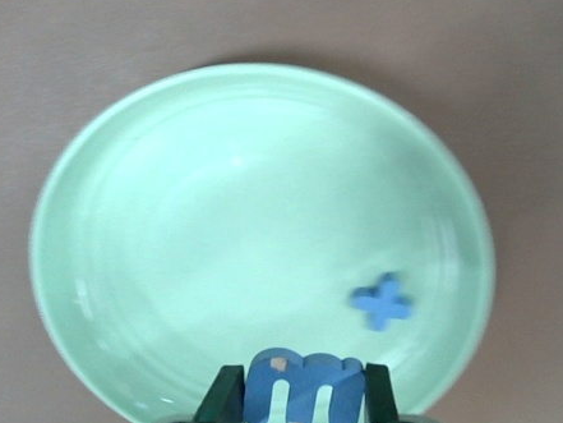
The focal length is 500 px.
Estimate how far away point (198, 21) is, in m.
0.20
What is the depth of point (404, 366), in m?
0.25
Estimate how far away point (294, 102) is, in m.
0.20
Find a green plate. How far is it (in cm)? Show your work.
Pixel: (215, 217)
Opposite edges: (31, 253), (487, 229)
Size in pixels = √((487 - 31)² + (253 - 229)²) = 457 px
Actual size ≈ 19.1 cm
Distance from the camera = focal length × actual size / size in pixels = 500 × 19.1 / 457 = 20.9 cm
